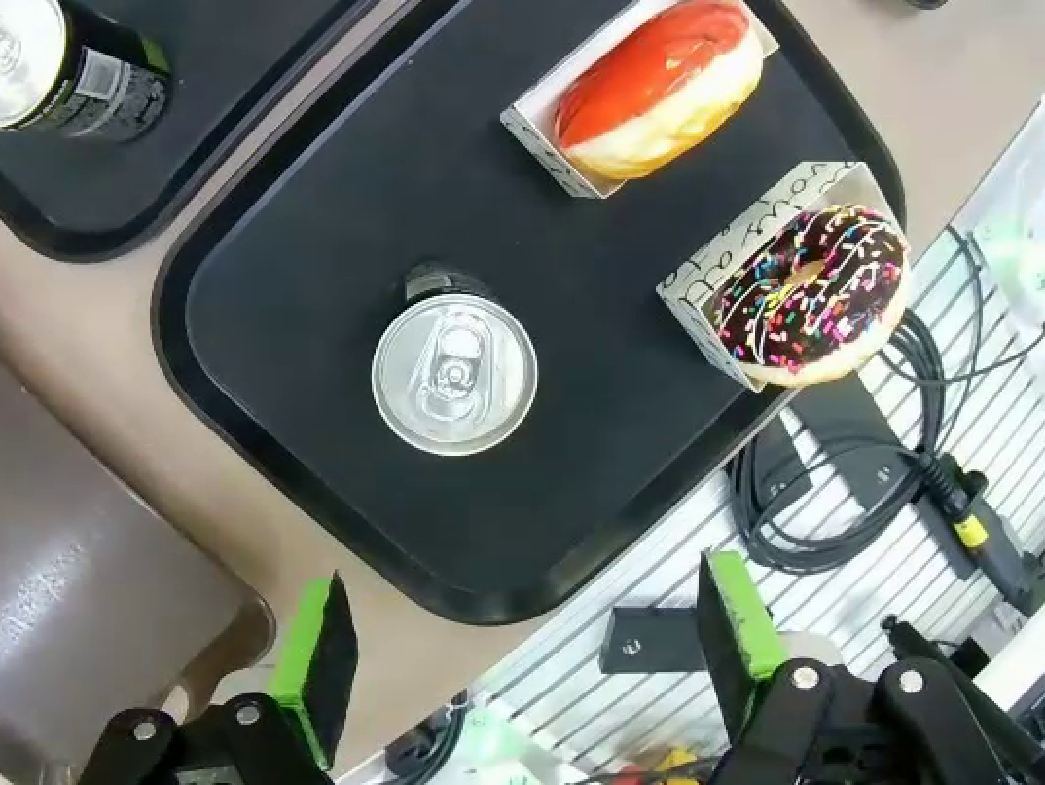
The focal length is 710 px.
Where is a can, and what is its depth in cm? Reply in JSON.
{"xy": [454, 371], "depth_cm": 21.6}
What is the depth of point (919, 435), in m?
0.540
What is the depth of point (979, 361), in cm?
52.8
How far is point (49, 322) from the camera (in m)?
0.313
